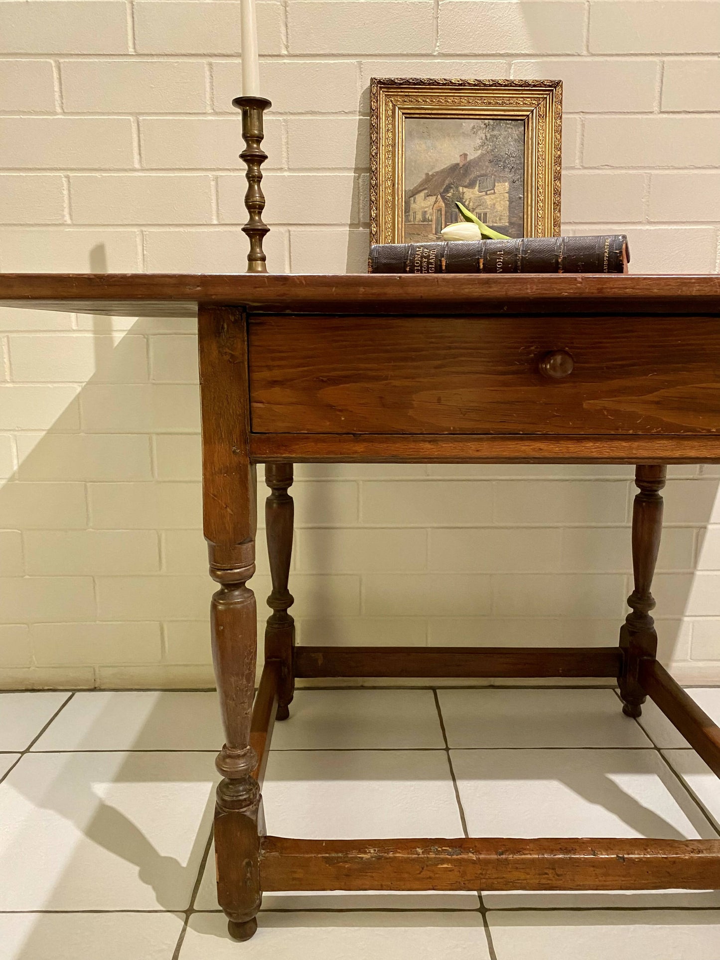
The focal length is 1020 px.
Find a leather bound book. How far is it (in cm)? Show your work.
Pixel: (504, 256)
Edges: (367, 260), (629, 252)
Size in pixels = sqrt((629 - 367)**2 + (260 - 252)**2) = 262 px
Physical size ~ 24.9 cm
Depth = focal length * physical size / size in pixels = 1020 * 24.9 / 262 = 96.9 cm
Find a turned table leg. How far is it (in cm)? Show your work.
Pixel: (231, 602)
Edges: (222, 309), (241, 938)
Size in pixels = sqrt((241 - 222)**2 + (938 - 309)**2) = 629 px
Physical size ~ 63.2 cm
Depth = focal length * physical size / size in pixels = 1020 * 63.2 / 629 = 102.5 cm
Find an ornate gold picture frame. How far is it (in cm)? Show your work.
Pixel: (464, 155)
Edges: (371, 164), (560, 147)
Size in pixels = sqrt((560 - 371)**2 + (164 - 147)**2) = 190 px
Physical size ~ 26.1 cm
Depth = focal length * physical size / size in pixels = 1020 * 26.1 / 190 = 140.1 cm
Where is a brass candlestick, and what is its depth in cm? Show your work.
Pixel: (253, 178)
Edges: (251, 97), (257, 272)
Size in pixels = sqrt((257 - 251)**2 + (272 - 97)**2) = 175 px
Physical size ~ 21.7 cm
Depth = focal length * physical size / size in pixels = 1020 * 21.7 / 175 = 126.5 cm
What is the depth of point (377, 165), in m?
1.401
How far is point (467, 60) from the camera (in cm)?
140.6
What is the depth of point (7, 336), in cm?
147.1
